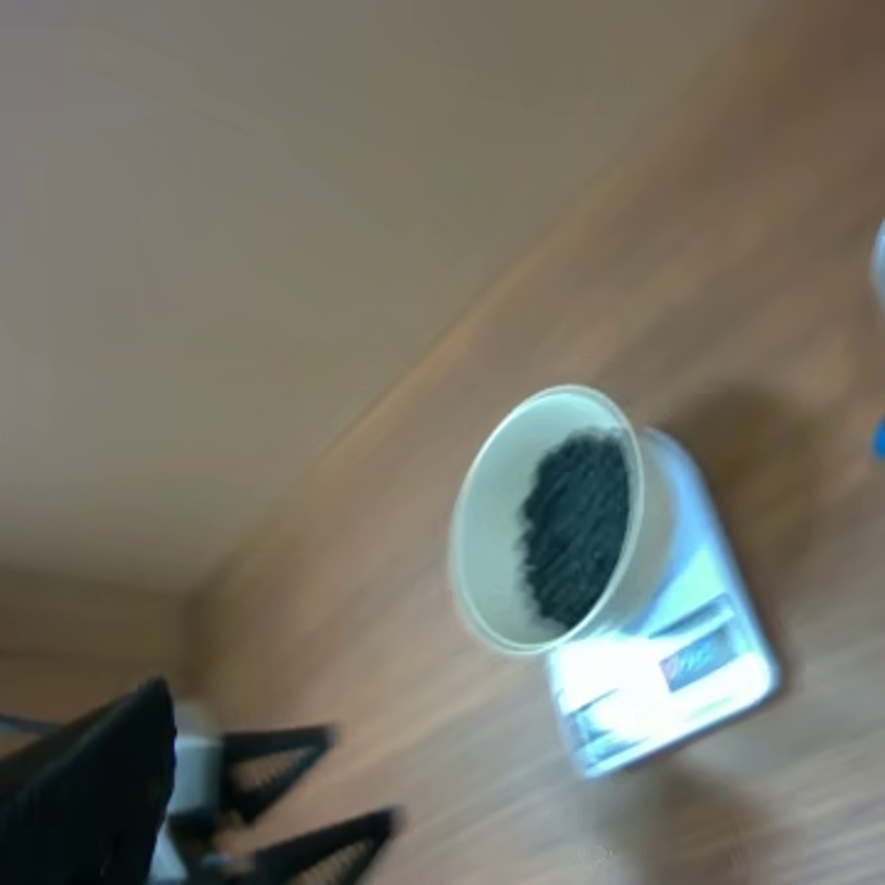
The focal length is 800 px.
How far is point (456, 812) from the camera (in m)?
0.640
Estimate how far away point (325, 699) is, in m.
0.828
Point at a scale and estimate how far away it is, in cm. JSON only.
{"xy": [664, 677], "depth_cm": 50.4}
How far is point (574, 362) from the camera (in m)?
0.682
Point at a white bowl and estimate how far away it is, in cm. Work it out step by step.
Pixel: (566, 409)
Edge pixels: (561, 387), (561, 642)
Apparent span = 642 - 387 = 255 px
Physical span ~ 16.7 cm
Depth = focal length * physical span / apparent span = 800 * 16.7 / 255 = 52.4 cm
